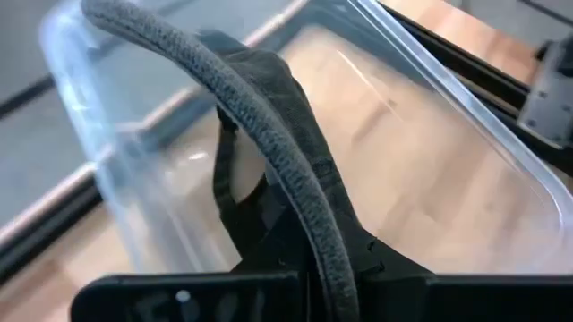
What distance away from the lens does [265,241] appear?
7.2 cm

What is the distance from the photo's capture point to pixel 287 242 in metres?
0.072

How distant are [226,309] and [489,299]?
0.033 m

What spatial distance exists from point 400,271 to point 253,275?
3.8 centimetres

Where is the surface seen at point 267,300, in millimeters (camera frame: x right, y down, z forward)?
(-3, 17, 36)

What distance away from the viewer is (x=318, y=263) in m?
0.066

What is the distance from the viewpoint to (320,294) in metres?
0.066

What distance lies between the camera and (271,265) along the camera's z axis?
0.061 metres

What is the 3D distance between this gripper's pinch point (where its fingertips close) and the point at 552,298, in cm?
7.7

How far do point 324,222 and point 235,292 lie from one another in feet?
0.111

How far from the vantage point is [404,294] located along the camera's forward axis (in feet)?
0.149

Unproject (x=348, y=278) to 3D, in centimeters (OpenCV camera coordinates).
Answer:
(1.3, 2.5, 6.4)

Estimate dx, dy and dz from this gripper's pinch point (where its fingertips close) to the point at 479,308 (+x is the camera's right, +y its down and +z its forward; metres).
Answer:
(0.014, -0.001, -0.073)

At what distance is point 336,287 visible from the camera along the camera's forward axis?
6.4cm

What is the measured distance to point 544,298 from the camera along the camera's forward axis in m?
0.036

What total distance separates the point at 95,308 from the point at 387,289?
4.5cm

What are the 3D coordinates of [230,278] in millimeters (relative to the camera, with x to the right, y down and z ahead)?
(-7, 14, 35)

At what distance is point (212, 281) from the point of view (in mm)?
35
